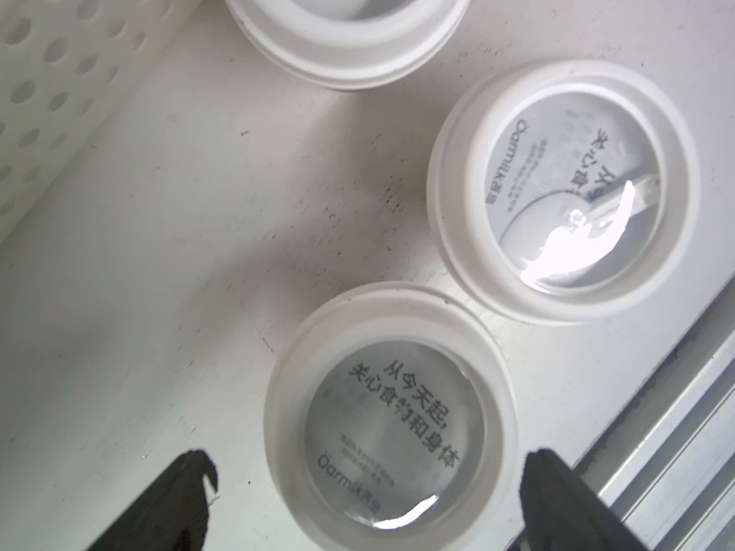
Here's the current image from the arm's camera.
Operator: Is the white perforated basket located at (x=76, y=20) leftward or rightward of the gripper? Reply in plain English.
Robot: The white perforated basket located at (x=76, y=20) lies to the gripper's left.
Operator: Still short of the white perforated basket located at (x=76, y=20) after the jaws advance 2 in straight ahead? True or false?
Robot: true
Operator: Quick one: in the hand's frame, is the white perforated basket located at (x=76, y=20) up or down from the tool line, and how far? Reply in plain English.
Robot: In the gripper's own frame, the vertical correction needed to align with the white perforated basket located at (x=76, y=20) is 3.2 in up.
